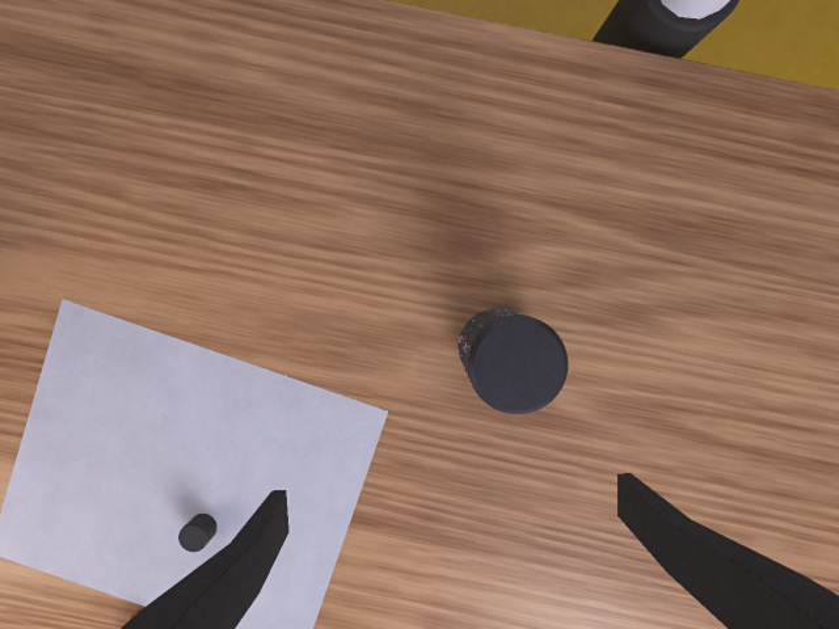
[INFO] fingers closest to the cylinder at (197, 532) or the can at (513, 361): The can
[INFO] in-plane offset from the tool axis to point (299, 193): Left by 12 centimetres, up by 15 centimetres
[INFO] fingertip distance (point (446, 417)): 30 centimetres
[INFO] forward distance from the gripper tips along the gripper's axis to point (489, 271): 30 centimetres
